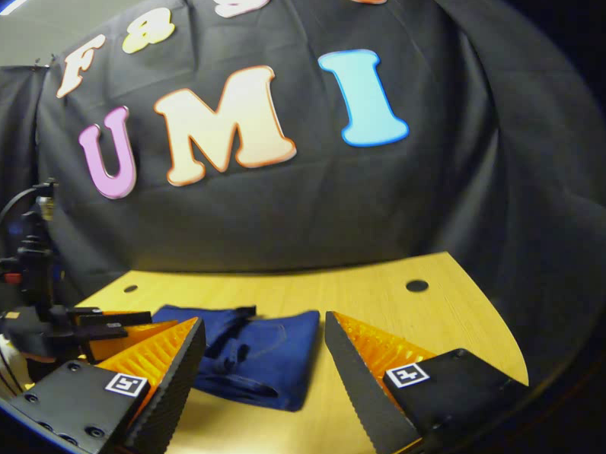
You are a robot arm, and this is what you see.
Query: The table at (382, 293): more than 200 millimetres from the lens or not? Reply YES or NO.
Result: YES
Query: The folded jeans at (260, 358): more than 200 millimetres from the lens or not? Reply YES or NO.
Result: YES
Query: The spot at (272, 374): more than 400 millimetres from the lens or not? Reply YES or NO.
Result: NO
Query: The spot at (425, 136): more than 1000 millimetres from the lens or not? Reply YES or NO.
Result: NO
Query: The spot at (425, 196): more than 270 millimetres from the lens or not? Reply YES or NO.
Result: YES
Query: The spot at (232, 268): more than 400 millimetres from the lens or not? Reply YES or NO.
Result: YES
